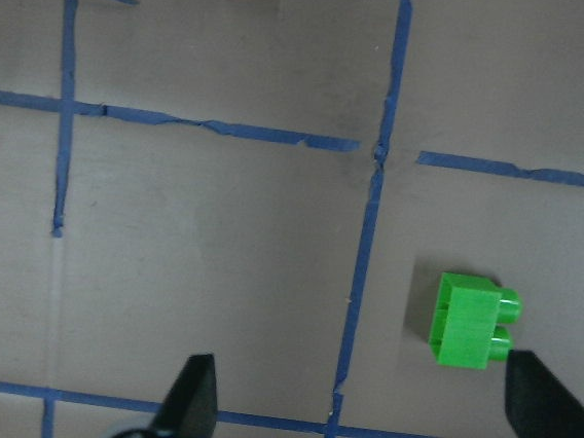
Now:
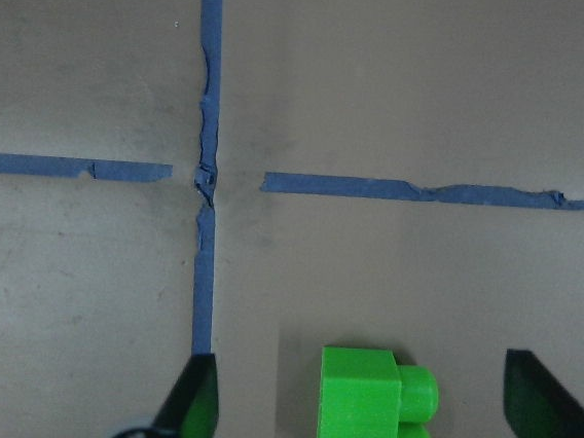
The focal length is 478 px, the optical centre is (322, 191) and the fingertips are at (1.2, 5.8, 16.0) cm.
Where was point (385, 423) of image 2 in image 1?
[488, 319]
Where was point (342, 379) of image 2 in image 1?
[465, 289]
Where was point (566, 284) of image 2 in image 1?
out of view
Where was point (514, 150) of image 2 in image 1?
out of view
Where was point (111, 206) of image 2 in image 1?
[316, 166]
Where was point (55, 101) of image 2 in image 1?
[290, 93]
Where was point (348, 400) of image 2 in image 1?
[466, 304]
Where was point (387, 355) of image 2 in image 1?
[486, 280]
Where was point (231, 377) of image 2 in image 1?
[378, 288]
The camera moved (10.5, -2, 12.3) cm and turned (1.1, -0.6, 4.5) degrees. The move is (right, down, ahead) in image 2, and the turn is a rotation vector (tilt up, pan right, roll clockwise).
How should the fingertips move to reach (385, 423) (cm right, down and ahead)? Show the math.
Same point in image 1: (488, 319)
Lens distortion: small
Without the rotation = (488, 319) rotated by (-1.1, 0.6, -4.5) degrees = (504, 316)
Disparity in x = 504 - 385 = 119 px
Pixels from centre = 504 - 322 = 182 px
Depth = (focal length * move right - pixels from centre * move ahead) / disparity = (478 * 10.5 - 182 * 12.3) / 119 = (5019 - 2238.6) / 119 = 2780.4 / 119 = 23.4 cm
Right of the camera = (x - centre x) * depth / focal length = (385 - 322) * 23.4 / 478 = 3.1 cm
Down from the camera = (y - centre y) * depth / focal length = (423 - 191) * 23.4 / 478 = 11.4 cm
Offset = (right, down, depth) - fingertips = (3.1, 11.4, 23.4) - (1.2, 5.8, 16.0) = (1.9, 5.6, 7.4) cm
Between the fingers? no
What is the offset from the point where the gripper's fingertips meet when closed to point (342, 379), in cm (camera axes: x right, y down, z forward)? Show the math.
Same point in image 1: (465, 289)
Lens distortion: small
Without the rotation = (465, 289) rotated by (-1.1, 0.6, -4.5) degrees = (479, 287)
Disparity in x = 479 - 342 = 137 px
Pixels from centre = 479 - 322 = 157 px
Depth = (focal length * move right - pixels from centre * move ahead) / disparity = (478 * 10.5 - 157 * 12.3) / 137 = (5019 - 1931.1) / 137 = 3087.9 / 137 = 22.5 cm
Right of the camera = (x - centre x) * depth / focal length = (342 - 322) * 22.5 / 478 = 0.9 cm
Down from the camera = (y - centre y) * depth / focal length = (379 - 191) * 22.5 / 478 = 8.8 cm
Offset = (right, down, depth) - fingertips = (0.9, 8.8, 22.5) - (1.2, 5.8, 16.0) = (-0.3, 3.0, 6.5) cm
Between the fingers? no
